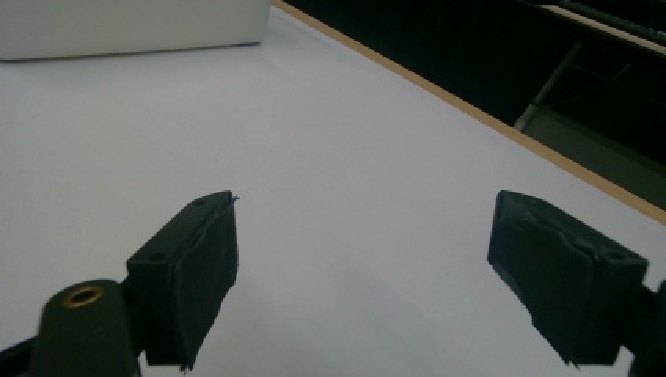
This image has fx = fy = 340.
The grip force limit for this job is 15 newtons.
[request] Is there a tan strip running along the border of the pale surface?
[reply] Yes, there is
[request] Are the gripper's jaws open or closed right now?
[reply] Open
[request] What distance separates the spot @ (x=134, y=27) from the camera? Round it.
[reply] 12 in.
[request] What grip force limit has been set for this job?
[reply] 15 newtons
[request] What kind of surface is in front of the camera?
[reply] A smooth, pale tabletop
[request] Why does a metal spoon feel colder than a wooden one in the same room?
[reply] Metal conducts heat away from your hand faster than wood does.
